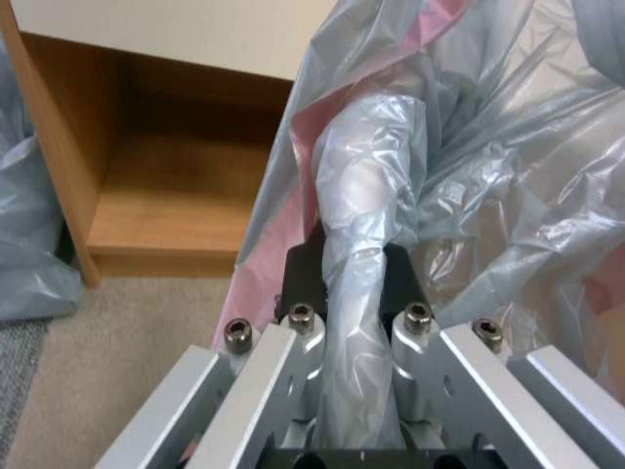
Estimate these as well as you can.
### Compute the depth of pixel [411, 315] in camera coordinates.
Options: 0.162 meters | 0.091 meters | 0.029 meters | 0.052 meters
0.091 meters

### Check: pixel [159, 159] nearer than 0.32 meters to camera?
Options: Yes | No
No

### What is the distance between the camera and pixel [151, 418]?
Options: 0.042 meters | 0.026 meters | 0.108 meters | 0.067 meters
0.067 meters

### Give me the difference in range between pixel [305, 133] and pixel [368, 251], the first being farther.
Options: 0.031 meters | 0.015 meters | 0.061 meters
0.031 meters

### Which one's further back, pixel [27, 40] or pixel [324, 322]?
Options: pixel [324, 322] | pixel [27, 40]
pixel [27, 40]

